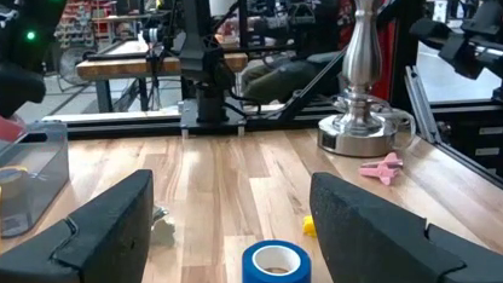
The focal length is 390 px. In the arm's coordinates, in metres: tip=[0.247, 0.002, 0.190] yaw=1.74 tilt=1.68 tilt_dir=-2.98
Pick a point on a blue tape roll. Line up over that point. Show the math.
Blue tape roll: at (275, 261)
Spot straight below the gripper: below the image
Gap right in the image ≈ 0.056 m
Gap up in the image ≈ 0.243 m
Image right, in the arm's axes = (cos(yaw), sin(yaw)) = (cos(1.74), sin(1.74)) = (-0.168, 0.986)
Image up, in the arm's axes = (-sin(yaw), cos(yaw)) = (-0.986, -0.168)
Move = gap right · image right + gap up · image up = 0.056 · (-0.168, 0.986) + 0.243 · (-0.986, -0.168) = (-0.249, 0.014) m
New position = tip + move = (0.247, 0.002) + (-0.249, 0.014) = (-0.002, 0.016) m
Length of the move = √((-0.249)² + 0.014²) = 0.249 m
Lined up already (within 0.02 m)? 0.249 ≥ 0.02, so no
